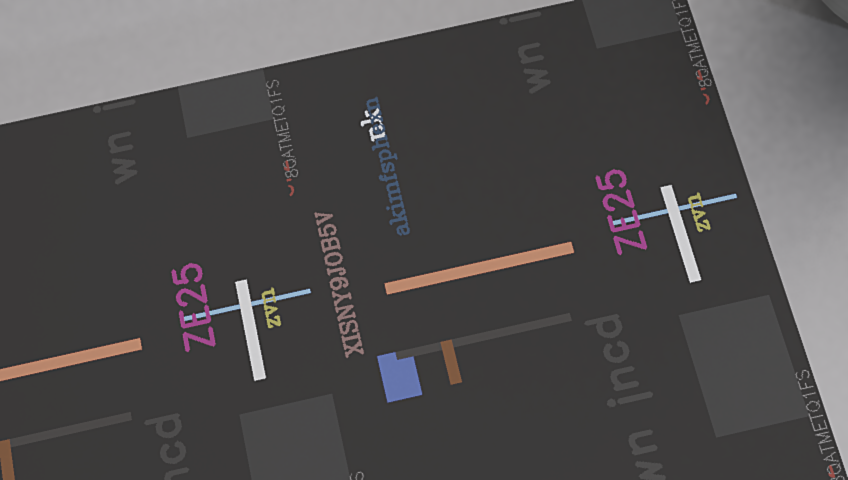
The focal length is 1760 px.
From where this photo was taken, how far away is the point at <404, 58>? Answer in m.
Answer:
approx. 0.386 m
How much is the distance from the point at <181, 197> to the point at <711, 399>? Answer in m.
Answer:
approx. 0.119 m
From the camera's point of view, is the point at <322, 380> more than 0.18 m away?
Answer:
yes
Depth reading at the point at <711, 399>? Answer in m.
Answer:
approx. 0.351 m
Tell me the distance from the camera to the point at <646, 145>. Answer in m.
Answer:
approx. 0.375 m
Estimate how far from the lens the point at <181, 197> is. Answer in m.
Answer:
approx. 0.375 m
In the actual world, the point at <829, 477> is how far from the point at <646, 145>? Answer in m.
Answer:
approx. 0.080 m
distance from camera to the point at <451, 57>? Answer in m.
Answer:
approx. 0.386 m
